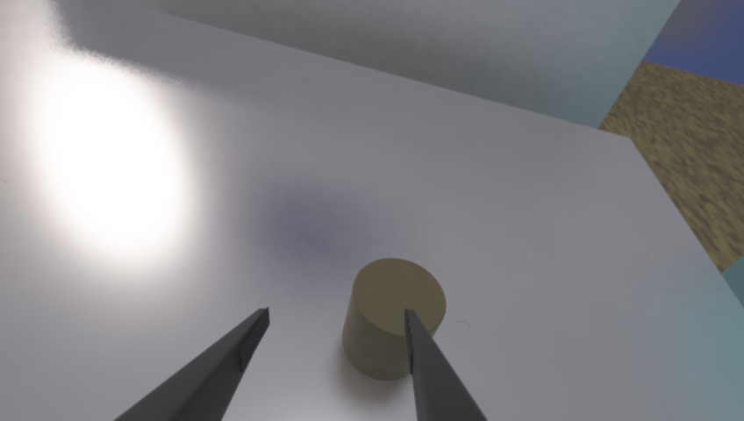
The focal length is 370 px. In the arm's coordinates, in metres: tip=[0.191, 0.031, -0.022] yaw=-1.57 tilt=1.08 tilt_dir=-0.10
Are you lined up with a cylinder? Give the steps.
Cylinder: at (384, 315)
Spot straight below the gripper: (321, 389)
Gap right in the picture ≈ 0.022 m
Gap up in the picture ≈ 0.016 m
Picture right, in the arm's axes = (cos(yaw), sin(yaw)) = (cos(-1.57), sin(-1.57)) = (0.001, -1.000)
Picture up, in the arm's axes = (-sin(yaw), cos(yaw)) = (1.000, 0.001)
Move = gap right × picture right + gap up × picture up = 0.022 × (0.001, -1.000) + 0.016 × (1.000, 0.001) = (0.016, -0.022) m
New position = tip + move = (0.191, 0.031) + (0.016, -0.022) = (0.207, 0.009) m
Length of the move = √(0.016² + (-0.022)²) = 0.027 m
Lined up (within 0.02 m)? 0.027 ≥ 0.02, so no
